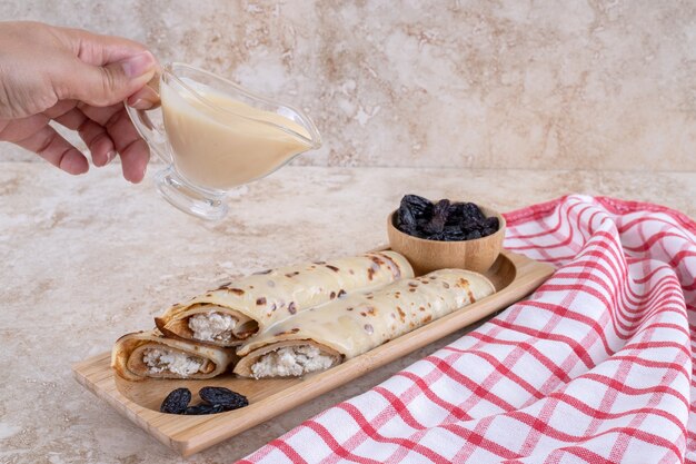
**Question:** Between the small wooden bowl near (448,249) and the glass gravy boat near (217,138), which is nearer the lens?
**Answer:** The glass gravy boat.

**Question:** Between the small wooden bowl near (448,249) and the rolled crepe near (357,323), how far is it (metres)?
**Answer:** ~0.137m.

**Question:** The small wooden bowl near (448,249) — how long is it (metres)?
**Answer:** ~0.079m.

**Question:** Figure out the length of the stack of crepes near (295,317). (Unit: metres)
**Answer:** ~0.236m.

